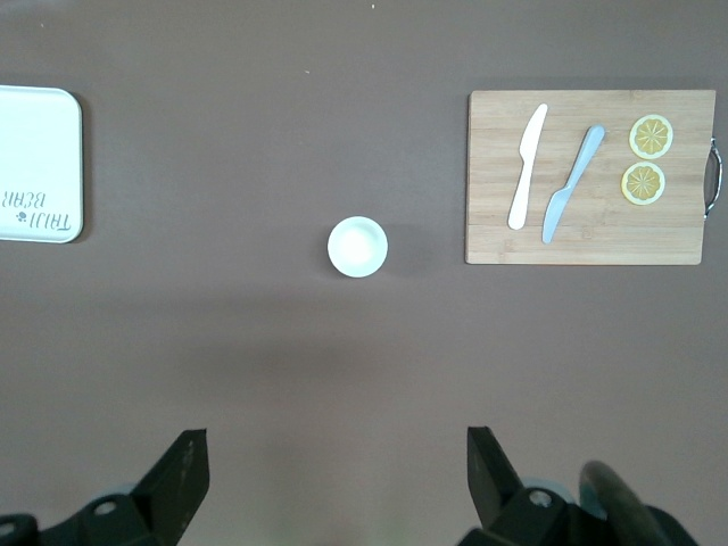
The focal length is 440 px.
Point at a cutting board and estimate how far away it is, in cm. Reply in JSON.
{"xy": [603, 230], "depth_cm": 62.3}
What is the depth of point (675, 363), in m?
0.651
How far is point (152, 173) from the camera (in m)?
0.641
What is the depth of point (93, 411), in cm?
68.5
